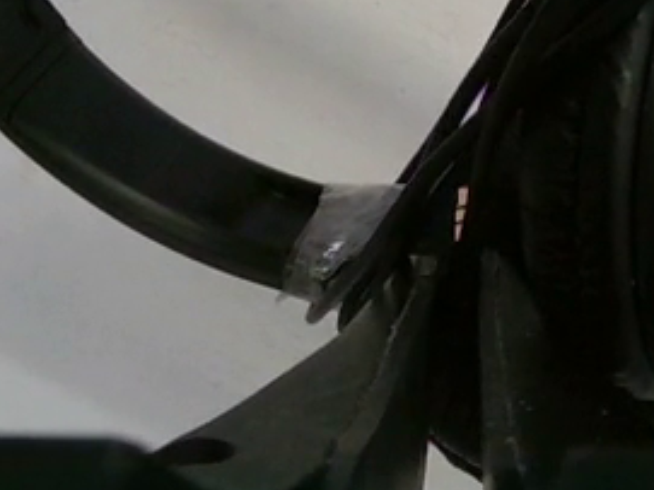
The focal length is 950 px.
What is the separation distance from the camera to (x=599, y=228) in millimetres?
123

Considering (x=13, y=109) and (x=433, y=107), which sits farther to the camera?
(x=433, y=107)

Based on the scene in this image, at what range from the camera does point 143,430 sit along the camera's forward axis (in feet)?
1.080

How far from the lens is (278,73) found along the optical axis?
32.1 cm

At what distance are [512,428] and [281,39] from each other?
0.255 m

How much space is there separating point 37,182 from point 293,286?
182mm

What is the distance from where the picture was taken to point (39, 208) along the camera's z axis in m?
0.335

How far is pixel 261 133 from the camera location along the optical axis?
32.2cm

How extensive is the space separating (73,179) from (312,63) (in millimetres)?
154

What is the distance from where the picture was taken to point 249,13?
323 millimetres

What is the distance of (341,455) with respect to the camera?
0.077 meters

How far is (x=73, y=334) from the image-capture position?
33.3cm

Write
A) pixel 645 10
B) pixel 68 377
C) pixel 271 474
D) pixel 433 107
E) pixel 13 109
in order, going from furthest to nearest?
pixel 68 377 → pixel 433 107 → pixel 13 109 → pixel 645 10 → pixel 271 474

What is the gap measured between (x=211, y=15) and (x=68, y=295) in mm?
104

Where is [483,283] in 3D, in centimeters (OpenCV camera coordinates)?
(2.2, 0.5, 13.3)

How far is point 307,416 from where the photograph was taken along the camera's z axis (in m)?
0.088

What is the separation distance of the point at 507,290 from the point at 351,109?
0.652 feet

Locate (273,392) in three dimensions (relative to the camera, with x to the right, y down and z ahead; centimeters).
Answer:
(-0.5, 1.4, 9.6)

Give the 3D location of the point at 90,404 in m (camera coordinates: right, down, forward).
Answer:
(-0.076, 0.052, 0.332)

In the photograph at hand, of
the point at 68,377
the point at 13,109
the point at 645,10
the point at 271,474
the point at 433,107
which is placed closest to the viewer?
the point at 271,474

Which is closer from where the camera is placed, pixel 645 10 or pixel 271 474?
pixel 271 474

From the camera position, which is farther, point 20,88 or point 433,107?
point 433,107

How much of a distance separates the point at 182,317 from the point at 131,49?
3.59 inches
